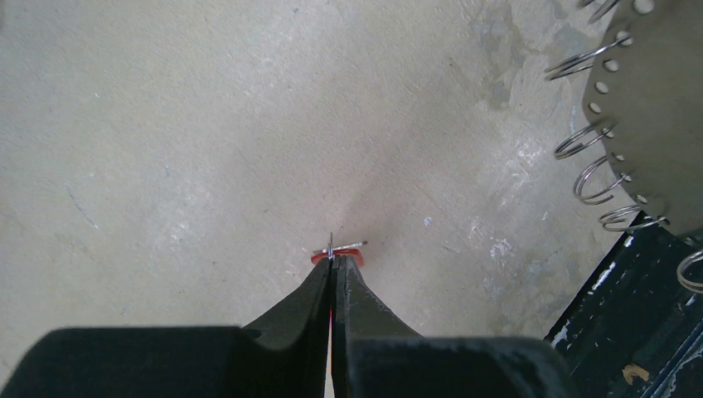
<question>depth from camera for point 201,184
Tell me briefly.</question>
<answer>Approximately 20.7 cm.</answer>
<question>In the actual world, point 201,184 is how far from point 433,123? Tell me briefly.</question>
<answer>About 13.8 cm.</answer>
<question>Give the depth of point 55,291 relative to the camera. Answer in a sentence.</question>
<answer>That's 21.4 cm.</answer>
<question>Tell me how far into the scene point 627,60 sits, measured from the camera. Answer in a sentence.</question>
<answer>The depth is 19.1 cm.</answer>
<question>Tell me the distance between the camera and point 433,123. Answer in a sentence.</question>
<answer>It's about 20.0 cm away.</answer>
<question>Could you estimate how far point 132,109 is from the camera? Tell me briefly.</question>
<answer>Approximately 20.5 cm.</answer>
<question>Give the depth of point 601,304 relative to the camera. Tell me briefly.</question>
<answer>Roughly 20.1 cm from the viewpoint.</answer>
